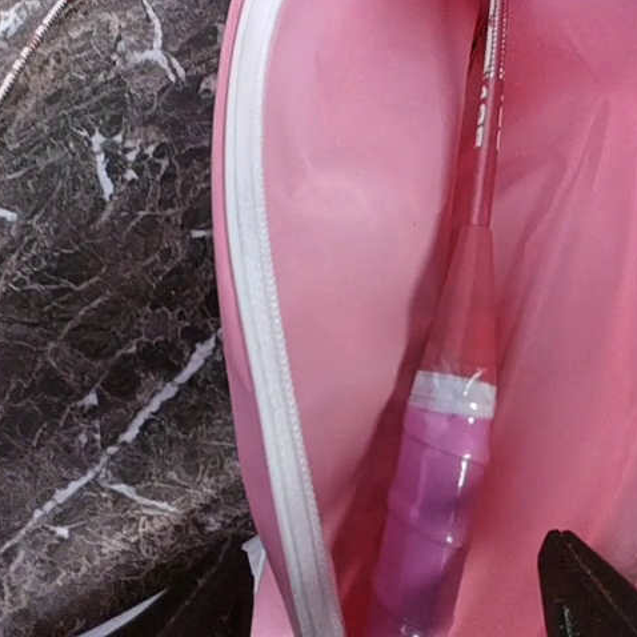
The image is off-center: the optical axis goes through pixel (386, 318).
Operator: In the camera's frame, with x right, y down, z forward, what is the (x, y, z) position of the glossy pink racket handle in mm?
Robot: (14, 32, 106)
